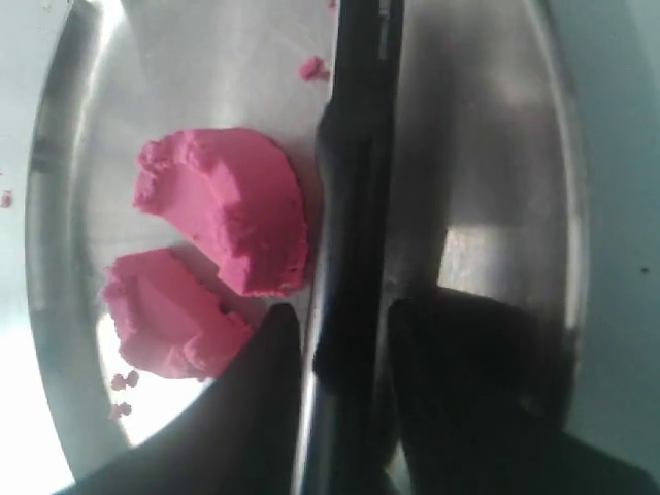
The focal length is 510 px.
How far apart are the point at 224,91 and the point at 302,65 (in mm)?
41

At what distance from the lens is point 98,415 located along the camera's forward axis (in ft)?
0.78

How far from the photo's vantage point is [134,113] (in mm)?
237

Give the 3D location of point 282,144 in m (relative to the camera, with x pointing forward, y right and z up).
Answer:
(0.172, -0.016, 0.027)

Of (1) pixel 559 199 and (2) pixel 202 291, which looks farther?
(2) pixel 202 291

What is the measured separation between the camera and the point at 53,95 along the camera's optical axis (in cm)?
26.3

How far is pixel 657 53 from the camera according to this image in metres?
0.11

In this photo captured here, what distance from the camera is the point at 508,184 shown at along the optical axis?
119mm

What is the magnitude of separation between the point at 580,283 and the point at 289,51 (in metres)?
0.12

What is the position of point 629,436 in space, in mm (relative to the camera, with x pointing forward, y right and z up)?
(103, 61, -43)

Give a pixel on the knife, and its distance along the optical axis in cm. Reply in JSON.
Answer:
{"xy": [357, 205], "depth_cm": 11.0}

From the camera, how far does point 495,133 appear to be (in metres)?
0.12

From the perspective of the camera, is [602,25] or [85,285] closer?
[602,25]

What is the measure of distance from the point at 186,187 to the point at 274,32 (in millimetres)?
64

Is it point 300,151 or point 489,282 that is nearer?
point 489,282

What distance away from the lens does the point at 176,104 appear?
0.709ft

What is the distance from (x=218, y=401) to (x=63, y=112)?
0.784 feet

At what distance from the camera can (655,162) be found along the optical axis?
106 mm
